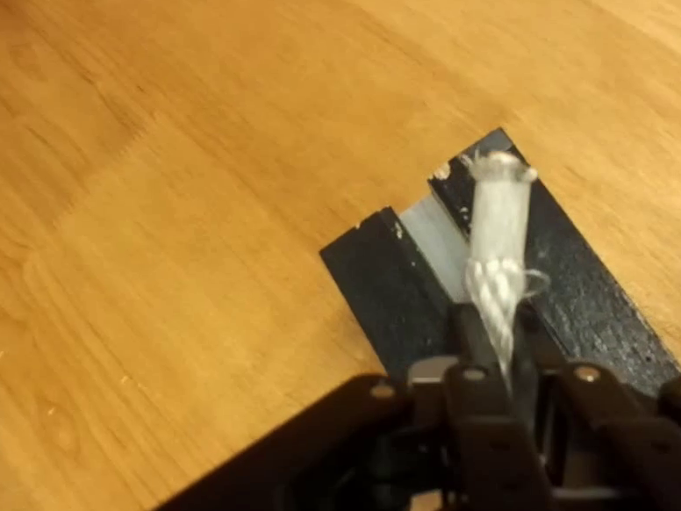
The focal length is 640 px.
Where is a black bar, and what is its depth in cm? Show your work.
Position in the image: (385, 290)
Edges: (354, 316), (431, 271)
Size in pixels = √((431 - 354)² + (316 - 271)²) = 89 px
True size ≈ 2.6 cm
Depth = focal length · true size / size in pixels = 640 · 2.6 / 89 = 18.7 cm
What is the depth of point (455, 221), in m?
0.189
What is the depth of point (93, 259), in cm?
28.6
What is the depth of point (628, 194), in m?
0.237
